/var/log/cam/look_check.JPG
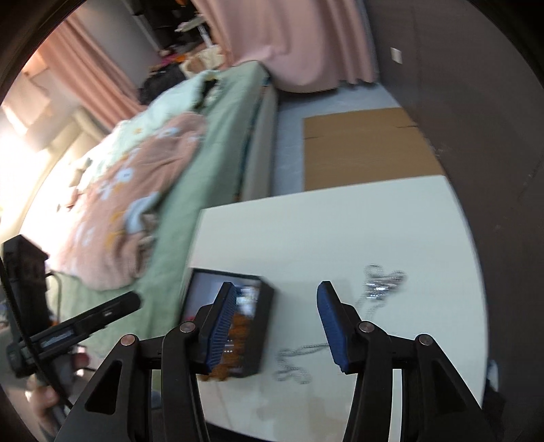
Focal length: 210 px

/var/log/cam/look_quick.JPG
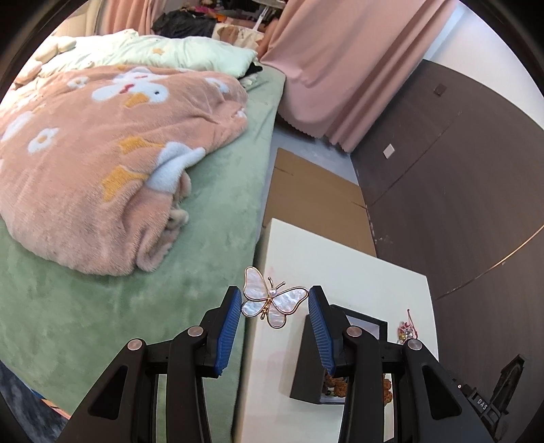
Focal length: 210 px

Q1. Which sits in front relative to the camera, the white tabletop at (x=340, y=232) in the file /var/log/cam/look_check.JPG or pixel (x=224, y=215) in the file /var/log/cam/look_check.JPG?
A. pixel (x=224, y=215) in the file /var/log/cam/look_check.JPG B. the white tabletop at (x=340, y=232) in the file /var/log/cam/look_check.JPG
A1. B.

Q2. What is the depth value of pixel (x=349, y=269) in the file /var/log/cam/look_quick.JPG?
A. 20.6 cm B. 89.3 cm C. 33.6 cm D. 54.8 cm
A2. C.

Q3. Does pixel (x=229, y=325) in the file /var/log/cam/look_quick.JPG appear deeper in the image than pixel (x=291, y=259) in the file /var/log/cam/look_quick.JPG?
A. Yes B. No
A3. B.

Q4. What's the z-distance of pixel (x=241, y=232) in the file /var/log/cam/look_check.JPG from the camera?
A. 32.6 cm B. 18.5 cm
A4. A.

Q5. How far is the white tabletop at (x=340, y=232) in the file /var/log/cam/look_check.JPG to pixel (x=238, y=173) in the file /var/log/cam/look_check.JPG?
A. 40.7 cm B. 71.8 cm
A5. A.

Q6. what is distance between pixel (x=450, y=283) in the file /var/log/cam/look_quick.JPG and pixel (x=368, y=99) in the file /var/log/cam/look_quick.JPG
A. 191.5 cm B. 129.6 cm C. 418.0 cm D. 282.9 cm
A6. B.

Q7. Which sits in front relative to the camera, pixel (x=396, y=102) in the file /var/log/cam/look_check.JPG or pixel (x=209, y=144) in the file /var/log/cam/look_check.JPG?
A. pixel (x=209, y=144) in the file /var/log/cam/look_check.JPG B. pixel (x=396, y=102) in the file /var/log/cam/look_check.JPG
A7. A.

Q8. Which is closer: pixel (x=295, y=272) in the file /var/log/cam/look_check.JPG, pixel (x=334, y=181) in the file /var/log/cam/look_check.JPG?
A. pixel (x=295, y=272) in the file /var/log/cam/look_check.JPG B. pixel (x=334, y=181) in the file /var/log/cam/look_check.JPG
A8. A.

